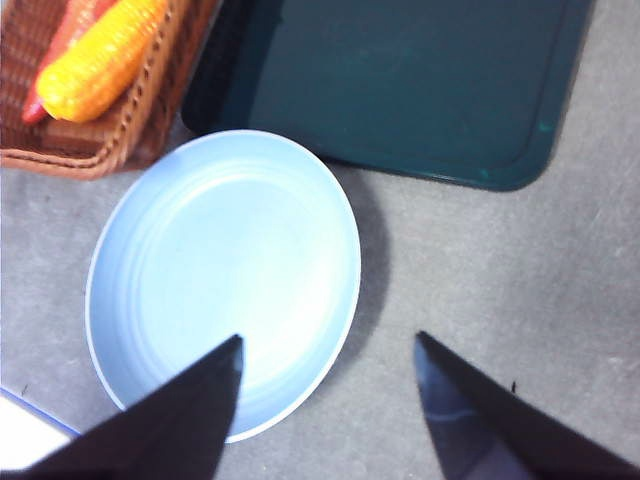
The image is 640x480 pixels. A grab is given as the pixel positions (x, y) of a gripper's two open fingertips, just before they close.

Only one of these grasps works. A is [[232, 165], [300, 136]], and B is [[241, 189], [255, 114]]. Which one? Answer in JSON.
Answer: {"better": "B", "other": "slips"}

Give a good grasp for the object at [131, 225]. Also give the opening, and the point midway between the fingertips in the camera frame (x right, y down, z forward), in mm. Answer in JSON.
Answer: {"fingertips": [[262, 174], [278, 131]], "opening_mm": 33, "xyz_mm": [-40, -60, 315]}

